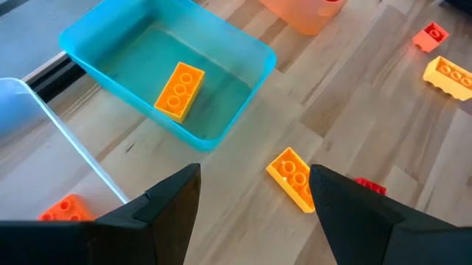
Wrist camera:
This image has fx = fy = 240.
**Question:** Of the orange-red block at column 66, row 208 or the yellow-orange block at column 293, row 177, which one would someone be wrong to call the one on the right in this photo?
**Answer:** The orange-red block.

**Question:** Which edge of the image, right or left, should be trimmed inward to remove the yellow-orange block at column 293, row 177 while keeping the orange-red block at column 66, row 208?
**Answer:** Right.

